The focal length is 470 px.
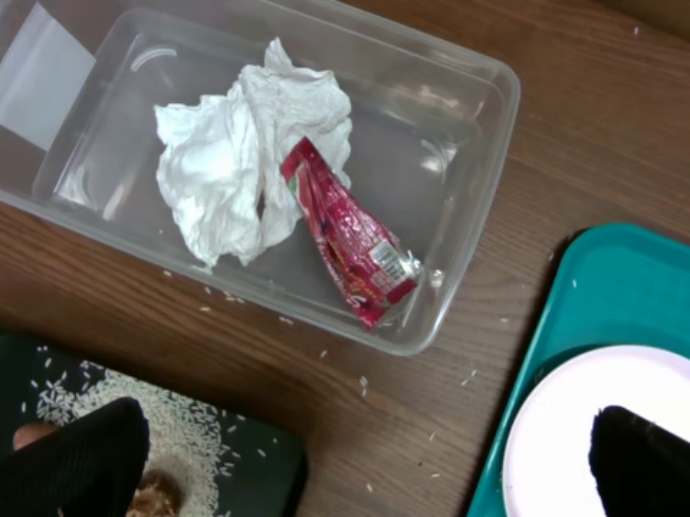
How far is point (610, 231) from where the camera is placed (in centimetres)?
34.9

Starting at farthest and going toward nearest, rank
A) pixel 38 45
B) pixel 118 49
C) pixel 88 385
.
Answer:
pixel 118 49 > pixel 88 385 > pixel 38 45

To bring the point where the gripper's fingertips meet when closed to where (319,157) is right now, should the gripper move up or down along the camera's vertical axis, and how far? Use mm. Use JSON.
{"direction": "up", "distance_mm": 106}

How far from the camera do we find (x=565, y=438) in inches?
13.02

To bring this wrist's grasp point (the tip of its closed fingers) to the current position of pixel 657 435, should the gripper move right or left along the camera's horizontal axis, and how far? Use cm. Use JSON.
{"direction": "right", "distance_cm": 4.8}

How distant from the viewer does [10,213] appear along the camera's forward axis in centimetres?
38.7

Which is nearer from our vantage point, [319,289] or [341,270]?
[341,270]

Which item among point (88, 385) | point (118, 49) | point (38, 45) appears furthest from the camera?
point (118, 49)

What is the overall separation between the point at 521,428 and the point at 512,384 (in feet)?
0.11

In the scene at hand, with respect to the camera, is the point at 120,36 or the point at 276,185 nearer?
the point at 276,185

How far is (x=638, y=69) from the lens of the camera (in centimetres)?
38.4

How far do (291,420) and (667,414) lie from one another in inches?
10.96

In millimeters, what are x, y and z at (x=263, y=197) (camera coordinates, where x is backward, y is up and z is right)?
(-353, 46, -60)

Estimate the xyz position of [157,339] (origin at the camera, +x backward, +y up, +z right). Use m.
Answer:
(-0.364, -0.062, -0.143)

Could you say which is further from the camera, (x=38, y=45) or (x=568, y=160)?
(x=568, y=160)

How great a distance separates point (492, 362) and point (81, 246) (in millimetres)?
334

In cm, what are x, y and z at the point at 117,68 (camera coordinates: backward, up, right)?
(-39.7, 15.8, -18.9)

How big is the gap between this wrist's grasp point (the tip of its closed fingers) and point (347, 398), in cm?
26.4

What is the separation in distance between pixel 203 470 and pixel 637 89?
0.46 metres

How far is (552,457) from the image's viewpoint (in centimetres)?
32.9

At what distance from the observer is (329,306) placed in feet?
1.17

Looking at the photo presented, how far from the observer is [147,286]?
0.37 metres

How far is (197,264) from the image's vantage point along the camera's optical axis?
367mm

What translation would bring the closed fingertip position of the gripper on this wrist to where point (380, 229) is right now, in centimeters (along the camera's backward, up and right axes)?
(-25.1, 5.6, 2.2)

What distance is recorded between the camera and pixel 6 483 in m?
0.06

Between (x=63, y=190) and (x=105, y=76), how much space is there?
0.10 m

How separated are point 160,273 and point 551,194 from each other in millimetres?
317
